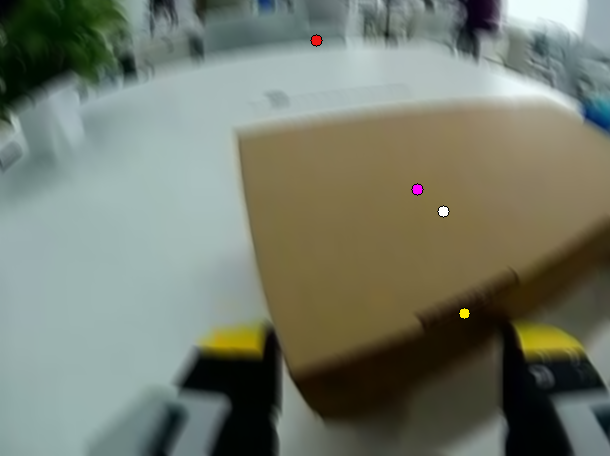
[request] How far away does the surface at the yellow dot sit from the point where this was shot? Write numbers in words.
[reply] Nine centimetres
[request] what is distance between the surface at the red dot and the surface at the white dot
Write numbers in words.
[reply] Two hundred fifty-four centimetres
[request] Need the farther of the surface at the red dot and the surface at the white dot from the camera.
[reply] The surface at the red dot
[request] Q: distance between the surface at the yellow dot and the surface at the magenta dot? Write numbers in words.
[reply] Six centimetres
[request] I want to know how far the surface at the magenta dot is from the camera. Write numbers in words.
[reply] Thirteen centimetres
